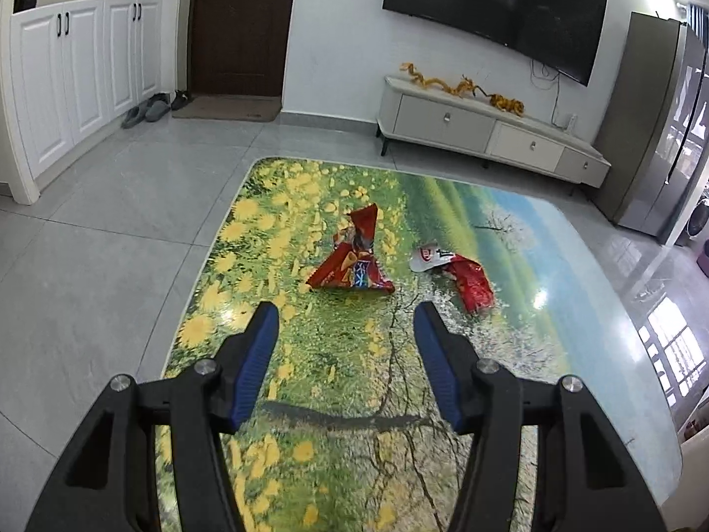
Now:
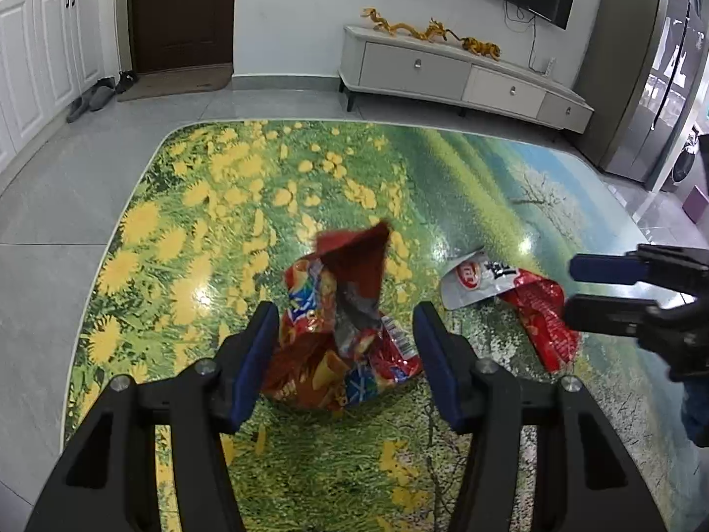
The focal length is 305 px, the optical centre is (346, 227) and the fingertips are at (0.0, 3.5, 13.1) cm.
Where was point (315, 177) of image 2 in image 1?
[350, 199]
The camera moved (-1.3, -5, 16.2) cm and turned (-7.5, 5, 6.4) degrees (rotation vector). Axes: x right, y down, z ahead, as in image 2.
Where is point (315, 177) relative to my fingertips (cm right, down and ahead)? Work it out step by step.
In image 1: (350, 199)
Lens distortion: small
Corrected for the turn = (350, 199) rotated by (7.5, -5, -6.4) degrees = (318, 159)
Disparity in y = 159 - 177 = -18 px
Pixels from centre = 159 - 227 = -68 px
Depth = (focal length * move down - pixels from centre * move ahead) / disparity = (305 * (-5) - (-68) * 16.2) / (-18) = (-1525 - (-1101.6)) / (-18) = -423.4 / (-18) = 23.5 cm
Right of the camera = (x - centre x) * depth / focal length = (315 - 346) * 23.5 / 305 = -2.4 cm
Down from the camera = (y - centre y) * depth / focal length = (177 - 227) * 23.5 / 305 = -3.9 cm
From the fingertips = (right, down, depth) - fingertips = (-2.4, -3.9, 23.5) - (0.0, 3.5, 13.1) = (-2.4, -7.4, 10.4) cm
Between the fingers? no
